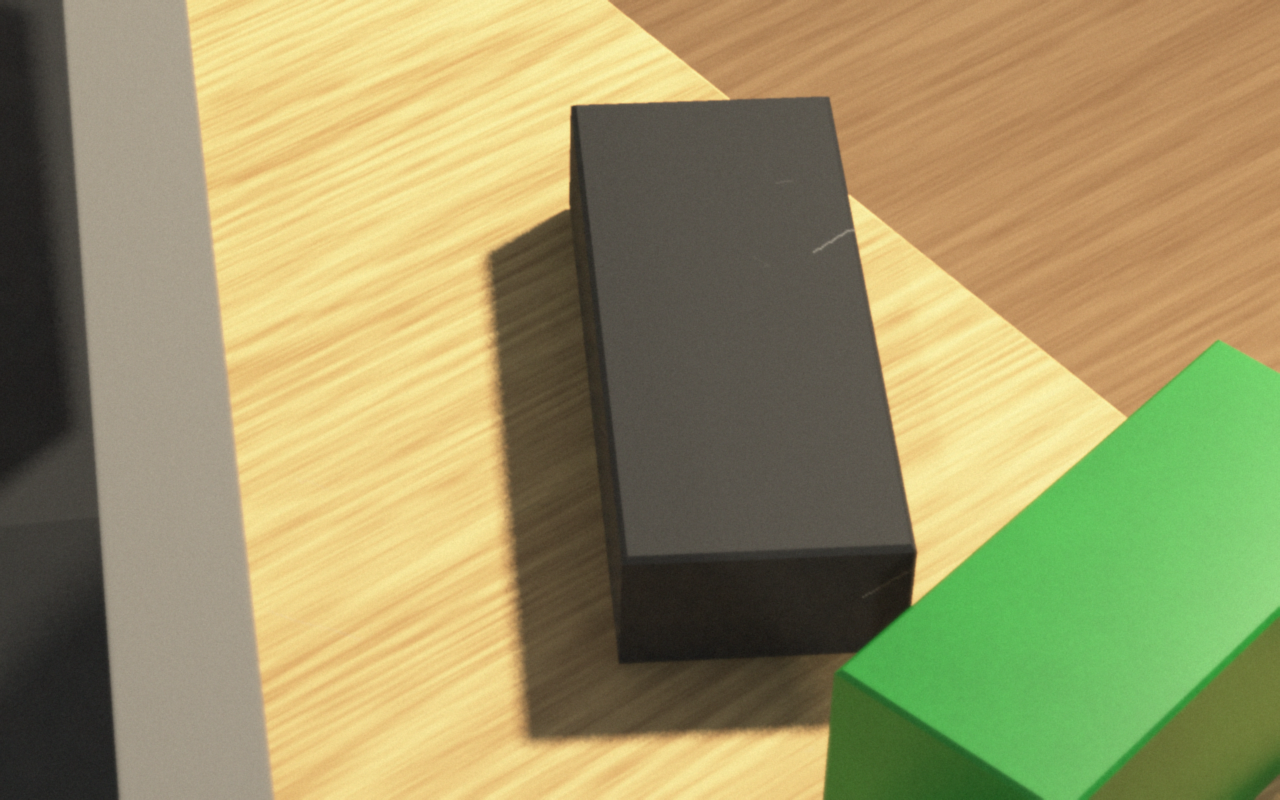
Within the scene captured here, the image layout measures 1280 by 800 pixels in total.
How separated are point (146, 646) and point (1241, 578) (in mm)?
169

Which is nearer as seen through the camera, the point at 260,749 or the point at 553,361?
the point at 260,749

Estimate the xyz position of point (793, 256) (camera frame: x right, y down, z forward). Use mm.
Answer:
(21, -20, 515)

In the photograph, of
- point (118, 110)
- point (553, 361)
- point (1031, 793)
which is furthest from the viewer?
point (553, 361)

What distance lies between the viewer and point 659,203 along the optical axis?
1.715ft

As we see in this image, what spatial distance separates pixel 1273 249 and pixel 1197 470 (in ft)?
4.610

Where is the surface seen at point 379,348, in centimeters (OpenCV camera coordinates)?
(-3.7, -0.7, 52.9)

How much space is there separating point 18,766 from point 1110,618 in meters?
0.139

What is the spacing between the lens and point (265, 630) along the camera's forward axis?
489 millimetres

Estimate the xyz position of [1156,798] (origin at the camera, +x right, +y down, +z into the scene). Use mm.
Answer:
(62, 48, 440)

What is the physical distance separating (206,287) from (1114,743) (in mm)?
129

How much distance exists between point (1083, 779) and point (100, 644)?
5.34 inches

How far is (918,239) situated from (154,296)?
1496mm

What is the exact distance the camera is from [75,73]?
1.253 ft

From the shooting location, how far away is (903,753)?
434 millimetres

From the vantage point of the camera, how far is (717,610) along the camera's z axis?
47.9 cm

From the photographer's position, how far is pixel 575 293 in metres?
0.539

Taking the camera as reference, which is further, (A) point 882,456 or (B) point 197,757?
(A) point 882,456

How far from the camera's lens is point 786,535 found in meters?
0.476

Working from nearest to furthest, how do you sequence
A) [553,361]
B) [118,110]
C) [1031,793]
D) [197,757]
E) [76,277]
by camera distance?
[197,757]
[118,110]
[1031,793]
[76,277]
[553,361]

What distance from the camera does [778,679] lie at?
1.591 ft

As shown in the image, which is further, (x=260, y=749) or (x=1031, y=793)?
(x=1031, y=793)

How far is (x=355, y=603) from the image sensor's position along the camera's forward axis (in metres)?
0.493
